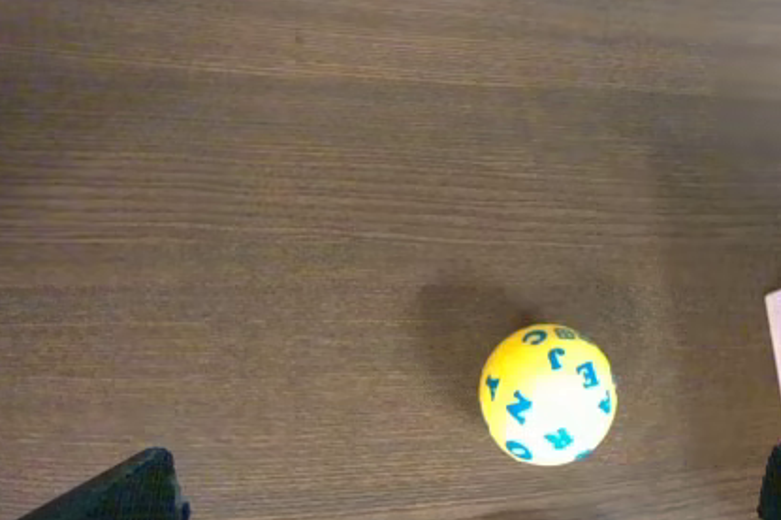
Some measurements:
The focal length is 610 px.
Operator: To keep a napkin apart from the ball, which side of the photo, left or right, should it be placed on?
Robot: left
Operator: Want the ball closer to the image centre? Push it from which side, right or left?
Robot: right
